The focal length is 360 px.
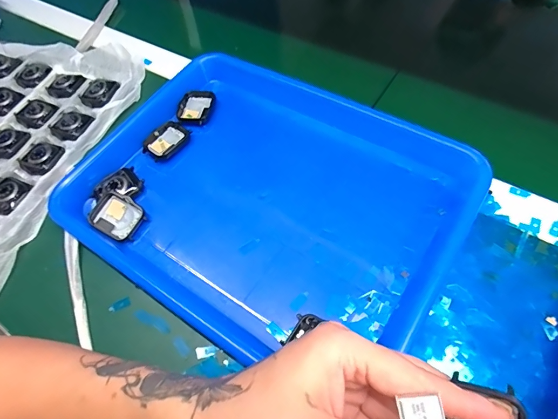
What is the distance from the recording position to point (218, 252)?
12.59 inches

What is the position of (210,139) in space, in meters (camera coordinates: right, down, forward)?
(-0.071, -0.073, 0.381)

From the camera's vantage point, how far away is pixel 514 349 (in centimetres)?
26.0

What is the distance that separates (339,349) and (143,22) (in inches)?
35.37

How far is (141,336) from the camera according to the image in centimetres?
29.7

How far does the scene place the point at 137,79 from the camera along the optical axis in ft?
1.427

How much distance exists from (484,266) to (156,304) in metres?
0.271

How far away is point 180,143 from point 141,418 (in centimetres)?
25.8

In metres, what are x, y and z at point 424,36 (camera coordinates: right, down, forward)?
(0.596, -0.707, 1.493)

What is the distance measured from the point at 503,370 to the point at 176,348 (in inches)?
9.43

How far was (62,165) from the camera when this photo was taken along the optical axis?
1.237 feet

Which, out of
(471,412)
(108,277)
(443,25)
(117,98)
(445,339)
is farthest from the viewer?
(443,25)

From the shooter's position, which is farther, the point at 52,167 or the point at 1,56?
the point at 1,56

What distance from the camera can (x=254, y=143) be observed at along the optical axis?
0.371 m

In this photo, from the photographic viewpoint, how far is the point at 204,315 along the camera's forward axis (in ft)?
0.964

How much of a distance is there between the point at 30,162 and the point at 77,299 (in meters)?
0.171

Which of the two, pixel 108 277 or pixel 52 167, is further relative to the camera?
pixel 52 167

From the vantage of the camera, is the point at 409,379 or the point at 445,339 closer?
the point at 409,379

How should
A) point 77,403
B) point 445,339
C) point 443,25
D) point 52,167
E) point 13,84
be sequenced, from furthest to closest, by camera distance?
point 443,25 → point 13,84 → point 52,167 → point 445,339 → point 77,403

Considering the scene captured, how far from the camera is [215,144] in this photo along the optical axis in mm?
378

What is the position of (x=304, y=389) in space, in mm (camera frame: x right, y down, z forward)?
(12, 84, 171)

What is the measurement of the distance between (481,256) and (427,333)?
8.2 centimetres

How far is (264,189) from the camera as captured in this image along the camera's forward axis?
13.64 inches
